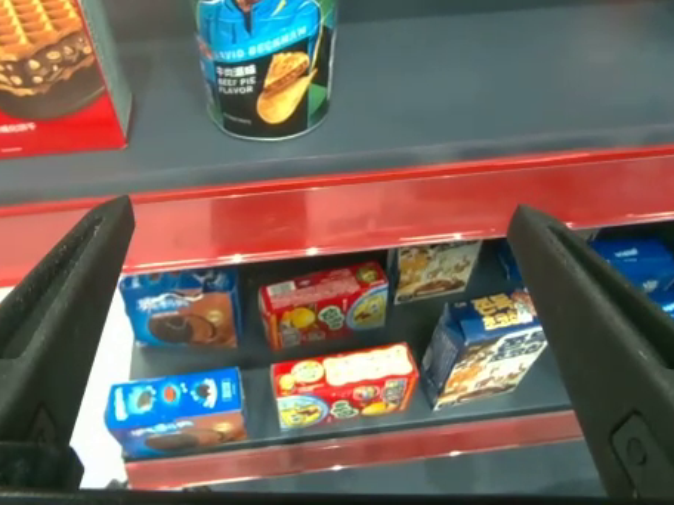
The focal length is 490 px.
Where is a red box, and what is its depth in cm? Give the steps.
Position in the image: (336, 387)
Endpoints: (277, 397), (417, 374)
Span in pixels = sqrt((417 - 277)**2 + (397 - 374)**2) = 142 px
Physical span ~ 14.0 cm
Distance = focal length * physical span / span in pixels = 490 * 14.0 / 142 = 48.3 cm
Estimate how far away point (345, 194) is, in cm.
22.4
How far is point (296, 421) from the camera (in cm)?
50.5
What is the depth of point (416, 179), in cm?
22.6
